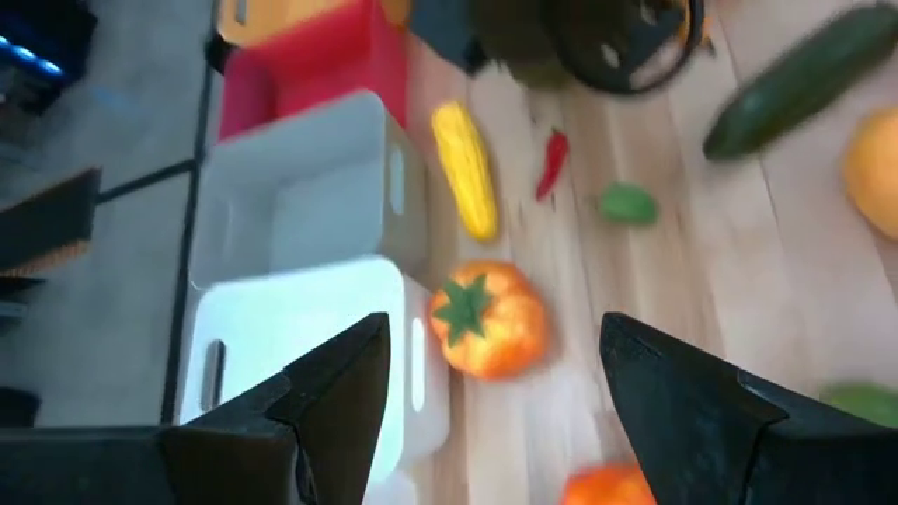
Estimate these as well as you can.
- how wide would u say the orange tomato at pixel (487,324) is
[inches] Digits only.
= 2.8
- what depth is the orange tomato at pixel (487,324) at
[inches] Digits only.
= 11.0
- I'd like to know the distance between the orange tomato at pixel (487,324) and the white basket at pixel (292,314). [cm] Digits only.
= 21.9
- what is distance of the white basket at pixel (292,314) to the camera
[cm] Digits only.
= 41.8
